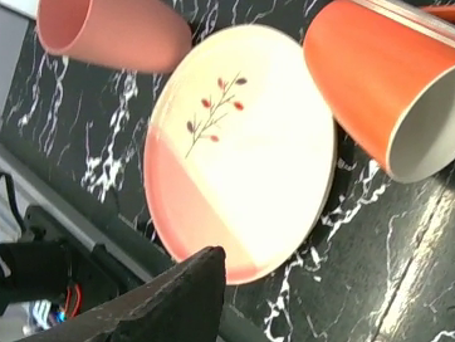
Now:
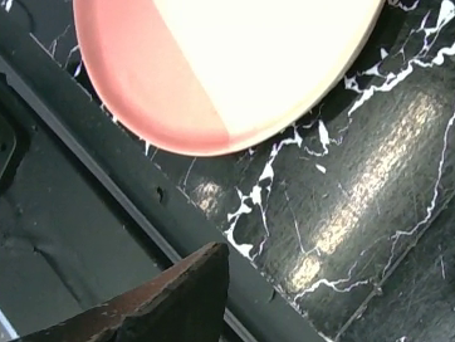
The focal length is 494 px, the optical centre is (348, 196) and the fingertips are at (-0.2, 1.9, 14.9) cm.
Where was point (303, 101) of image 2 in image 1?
[299, 236]
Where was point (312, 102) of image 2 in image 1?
[304, 235]
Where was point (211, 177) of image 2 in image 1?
[250, 296]
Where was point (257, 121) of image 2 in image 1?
[272, 254]
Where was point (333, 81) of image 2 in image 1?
[314, 219]
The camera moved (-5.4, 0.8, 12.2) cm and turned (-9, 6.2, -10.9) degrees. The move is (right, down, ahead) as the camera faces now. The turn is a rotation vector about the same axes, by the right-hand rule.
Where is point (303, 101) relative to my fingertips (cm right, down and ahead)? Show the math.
Match in image 1: (299, 236)
Lens distortion: small
Corrected for the turn = (299, 236) rotated by (9, -6.2, 10.9) degrees = (245, 143)
Parallax in x = 245 − 303 = -58 px
Pixels from centre = 245 − 348 = -103 px
Depth = (focal length × move right − pixels from centre × move ahead) ÷ parallax = (494 × (-5.4) − (-103) × 12.2) ÷ (-58) = (-2667.6 − (-1256.6)) ÷ (-58) = -1411 ÷ (-58) = 24.3 cm
Right of the camera = (x − centre x) × depth ÷ focal length = (303 − 348) × 24.3 ÷ 494 = -2.2 cm
Down from the camera = (y − centre y) × depth ÷ focal length = (101 − 196) × 24.3 ÷ 494 = -4.7 cm
Offset = (right, down, depth) − fingertips = (-2.2, -4.7, 24.3) − (-0.2, 1.9, 14.9) = (-2.0, -6.6, 9.4) cm
If I closed now, would that point be between the fingertips? no
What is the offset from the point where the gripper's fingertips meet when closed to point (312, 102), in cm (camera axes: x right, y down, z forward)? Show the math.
Match in image 1: (304, 235)
Lens distortion: small
Corrected for the turn = (304, 235) rotated by (9, -6.2, 10.9) degrees = (250, 143)
Parallax in x = 250 − 312 = -62 px
Pixels from centre = 250 − 348 = -98 px
Depth = (focal length × move right − pixels from centre × move ahead) ÷ parallax = (494 × (-5.4) − (-98) × 12.2) ÷ (-62) = (-2667.6 − (-1195.6)) ÷ (-62) = -1472 ÷ (-62) = 23.7 cm
Right of the camera = (x − centre x) × depth ÷ focal length = (312 − 348) × 23.7 ÷ 494 = -1.7 cm
Down from the camera = (y − centre y) × depth ÷ focal length = (102 − 196) × 23.7 ÷ 494 = -4.5 cm
Offset = (right, down, depth) − fingertips = (-1.7, -4.5, 23.7) − (-0.2, 1.9, 14.9) = (-1.5, -6.4, 8.8) cm
If I closed now, would that point be between the fingertips? no
